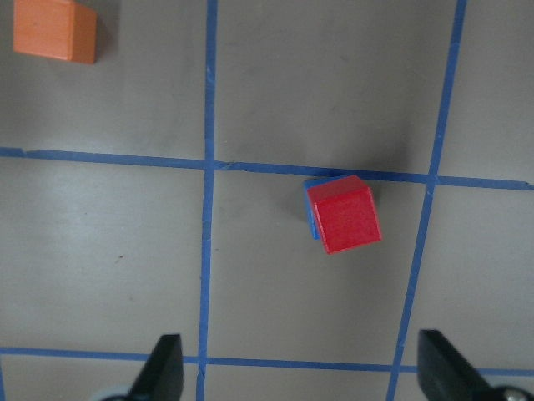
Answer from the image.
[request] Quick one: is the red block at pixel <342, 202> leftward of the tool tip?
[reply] Nope
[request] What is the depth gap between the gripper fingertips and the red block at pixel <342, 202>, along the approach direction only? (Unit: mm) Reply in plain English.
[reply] For the fingertips to be even with the red block at pixel <342, 202>, the arm must advance 164 mm.
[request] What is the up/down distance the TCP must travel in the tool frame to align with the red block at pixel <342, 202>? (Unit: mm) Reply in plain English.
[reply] Relative to where the jaws point in the wrist view, the red block at pixel <342, 202> is 38 mm up.
